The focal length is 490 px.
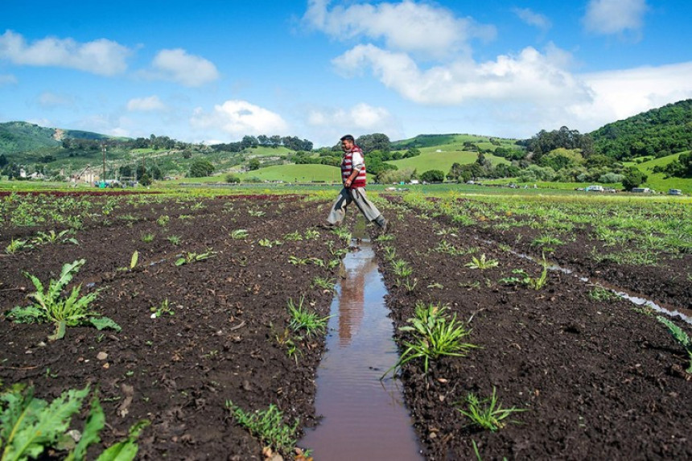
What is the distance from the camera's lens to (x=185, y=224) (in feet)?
51.1

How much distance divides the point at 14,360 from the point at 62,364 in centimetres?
41

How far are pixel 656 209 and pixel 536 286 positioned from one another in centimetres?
2442

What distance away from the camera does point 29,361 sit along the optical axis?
4.12 m

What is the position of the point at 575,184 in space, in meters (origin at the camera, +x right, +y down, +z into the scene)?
(32.45, -6.48, 69.56)

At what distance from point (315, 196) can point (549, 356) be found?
113 ft

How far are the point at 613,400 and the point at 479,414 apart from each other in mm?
1050

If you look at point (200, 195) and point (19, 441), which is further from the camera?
point (200, 195)

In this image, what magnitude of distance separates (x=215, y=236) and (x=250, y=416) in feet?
33.4

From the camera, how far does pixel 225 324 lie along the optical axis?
209 inches

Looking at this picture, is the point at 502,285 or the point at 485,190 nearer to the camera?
the point at 502,285

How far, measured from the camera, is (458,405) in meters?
3.99

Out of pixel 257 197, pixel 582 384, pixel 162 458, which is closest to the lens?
pixel 162 458

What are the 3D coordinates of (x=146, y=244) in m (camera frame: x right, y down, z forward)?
(-4.46, 0.31, 11.04)

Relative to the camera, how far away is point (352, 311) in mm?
7062

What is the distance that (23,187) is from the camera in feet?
146

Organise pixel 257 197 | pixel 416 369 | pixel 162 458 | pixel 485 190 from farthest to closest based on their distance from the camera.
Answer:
pixel 485 190 → pixel 257 197 → pixel 416 369 → pixel 162 458

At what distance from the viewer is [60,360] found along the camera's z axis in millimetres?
4176

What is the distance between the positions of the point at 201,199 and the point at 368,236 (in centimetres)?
1823

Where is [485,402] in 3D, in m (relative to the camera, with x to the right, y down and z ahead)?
(1.09, 1.34, 3.83)

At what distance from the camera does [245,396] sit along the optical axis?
391 centimetres

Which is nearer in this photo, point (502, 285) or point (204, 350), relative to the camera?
point (204, 350)

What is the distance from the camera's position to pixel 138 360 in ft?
14.1
